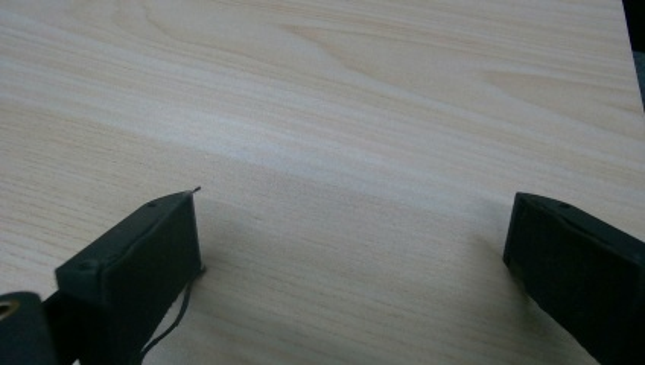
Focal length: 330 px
### I'd like to know the distance between point column 364, row 166 and point column 384, row 327. Use m. Answer in a sentence.
They're about 0.051 meters apart.

### If you measured straight from point column 120, row 165 to point column 168, row 142 with a ruler, what would you get? Use m. Tell me briefly.
Close to 0.017 meters.

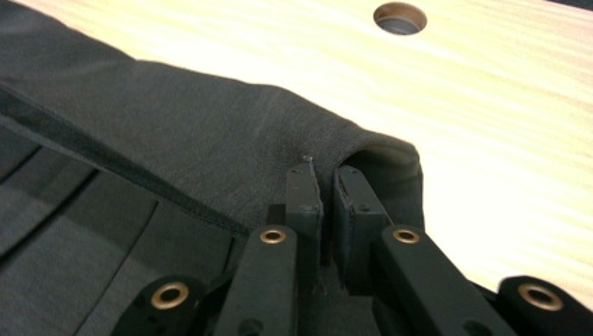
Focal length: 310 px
### I'd like to know the distance between point column 320, row 87 and point column 157, row 268. Use m. Answer in a sentence.
They're about 0.174 meters apart.

### If you measured straight from point column 79, row 111 to point column 265, row 184 with a ruler, what would you get? Use m. Tell me briefly.
Close to 0.138 meters.

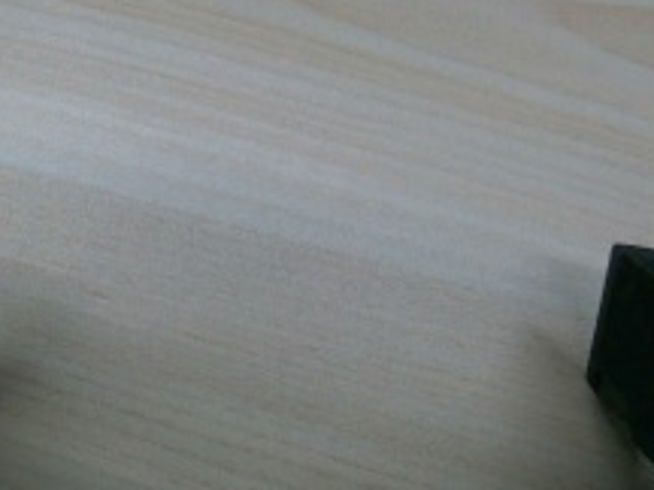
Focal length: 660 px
### I'd like to know the distance between point column 171, row 22 and point column 458, row 146. Use m. Answer in a sentence.
They're about 0.060 meters apart.

### If you measured straight from point column 186, row 204 to point column 386, row 65 with a ruler, what would you get? Use m. Tell me briefly.
Close to 0.048 meters.

